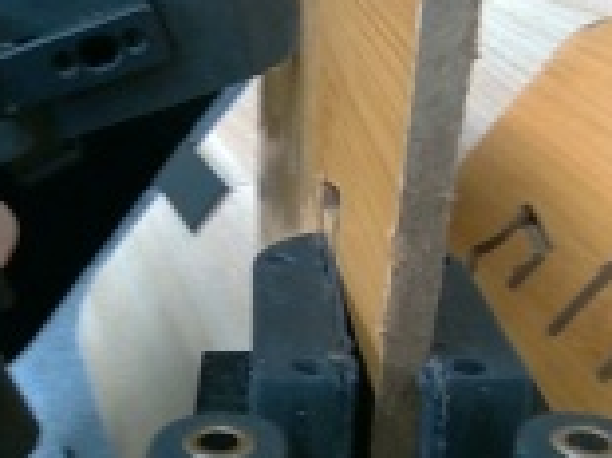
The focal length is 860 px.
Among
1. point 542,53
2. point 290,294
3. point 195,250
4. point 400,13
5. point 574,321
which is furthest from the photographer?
point 195,250

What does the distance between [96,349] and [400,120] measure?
0.251 metres

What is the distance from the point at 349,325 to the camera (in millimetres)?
90

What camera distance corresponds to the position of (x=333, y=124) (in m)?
0.098

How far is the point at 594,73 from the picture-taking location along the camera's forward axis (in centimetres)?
19.1

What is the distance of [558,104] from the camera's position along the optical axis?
194mm

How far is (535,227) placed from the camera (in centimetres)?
18.3

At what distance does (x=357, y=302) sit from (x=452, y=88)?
0.028 metres

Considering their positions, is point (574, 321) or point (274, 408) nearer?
point (274, 408)

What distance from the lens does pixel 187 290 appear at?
0.276m

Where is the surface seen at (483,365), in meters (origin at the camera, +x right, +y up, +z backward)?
(0.016, -0.012, -0.079)

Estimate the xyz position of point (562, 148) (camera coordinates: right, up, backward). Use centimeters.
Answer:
(5.5, 1.7, -18.7)

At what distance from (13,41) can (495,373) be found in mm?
82

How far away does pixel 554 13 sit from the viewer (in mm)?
221

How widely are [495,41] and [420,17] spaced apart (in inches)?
7.05

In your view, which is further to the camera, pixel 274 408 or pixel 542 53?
pixel 542 53

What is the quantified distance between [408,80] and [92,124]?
71 mm

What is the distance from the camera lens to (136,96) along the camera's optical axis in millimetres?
124

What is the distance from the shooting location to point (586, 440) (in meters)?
0.073

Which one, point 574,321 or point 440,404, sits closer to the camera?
point 440,404

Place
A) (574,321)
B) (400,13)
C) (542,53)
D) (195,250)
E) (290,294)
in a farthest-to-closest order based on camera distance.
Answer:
(195,250) > (542,53) > (574,321) > (290,294) > (400,13)

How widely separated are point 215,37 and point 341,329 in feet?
0.168

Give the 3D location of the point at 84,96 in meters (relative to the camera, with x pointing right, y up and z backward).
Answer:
(-0.032, 0.019, -0.123)
